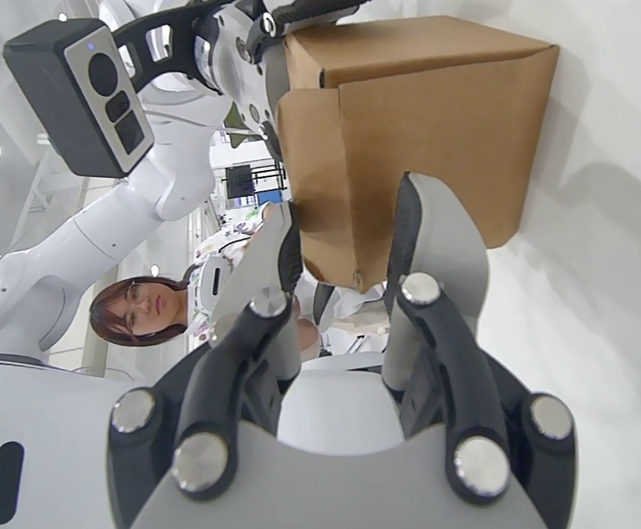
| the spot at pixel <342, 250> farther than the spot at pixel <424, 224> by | 1.7 inches |
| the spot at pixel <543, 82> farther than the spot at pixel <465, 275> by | 0.9 inches |
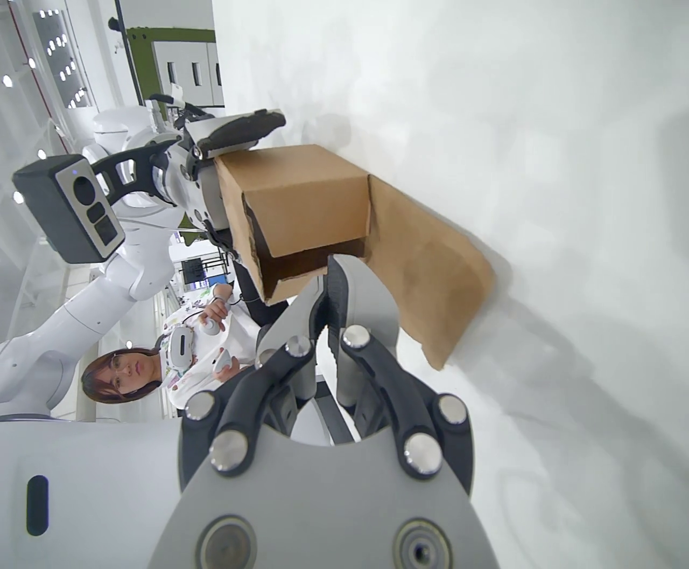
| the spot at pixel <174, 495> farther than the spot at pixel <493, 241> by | 9.9 inches |
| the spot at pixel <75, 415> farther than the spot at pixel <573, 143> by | 119.5 inches |
